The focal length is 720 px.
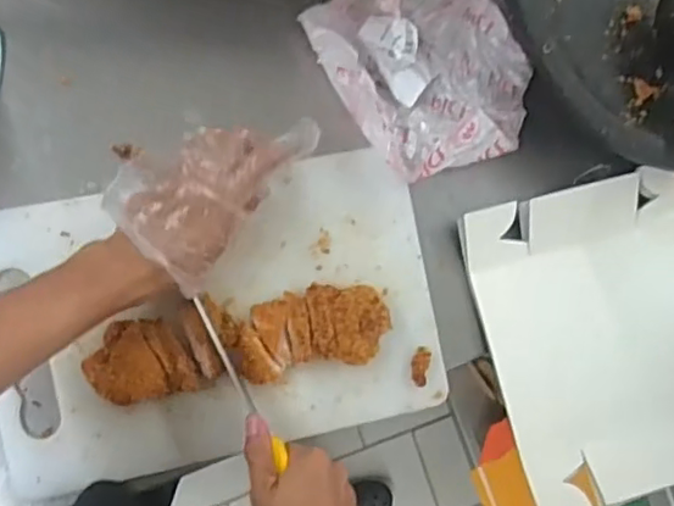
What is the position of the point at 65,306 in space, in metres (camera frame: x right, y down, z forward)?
(-0.172, 0.034, 0.449)

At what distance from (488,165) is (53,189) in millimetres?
369

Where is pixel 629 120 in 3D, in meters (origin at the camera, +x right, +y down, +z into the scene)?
(0.243, -0.109, 0.621)

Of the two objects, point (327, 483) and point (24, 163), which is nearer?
point (327, 483)

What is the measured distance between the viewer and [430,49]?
25.74 inches

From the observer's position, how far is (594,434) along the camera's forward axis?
0.64m

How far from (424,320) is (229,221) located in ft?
0.65

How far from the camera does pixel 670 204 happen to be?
2.230 ft

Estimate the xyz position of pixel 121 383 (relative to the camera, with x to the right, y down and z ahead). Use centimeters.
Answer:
(-16.9, 10.2, 55.1)

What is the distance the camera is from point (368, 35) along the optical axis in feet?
2.05

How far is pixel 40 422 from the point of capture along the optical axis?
1.835 feet

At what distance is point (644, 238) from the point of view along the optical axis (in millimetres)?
674

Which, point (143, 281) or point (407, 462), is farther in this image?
point (407, 462)

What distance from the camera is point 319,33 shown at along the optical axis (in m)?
0.61

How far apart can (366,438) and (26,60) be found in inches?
41.98

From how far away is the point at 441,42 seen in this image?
654mm

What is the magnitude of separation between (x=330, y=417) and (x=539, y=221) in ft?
0.82

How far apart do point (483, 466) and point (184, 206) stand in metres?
0.92

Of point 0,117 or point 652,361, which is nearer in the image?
point 0,117

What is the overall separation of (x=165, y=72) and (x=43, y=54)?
3.78 inches

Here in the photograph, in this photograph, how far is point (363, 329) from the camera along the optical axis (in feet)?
1.94

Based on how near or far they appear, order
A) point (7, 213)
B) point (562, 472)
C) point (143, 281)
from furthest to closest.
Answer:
point (562, 472), point (7, 213), point (143, 281)

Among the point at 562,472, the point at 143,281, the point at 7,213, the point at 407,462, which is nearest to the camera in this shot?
the point at 143,281
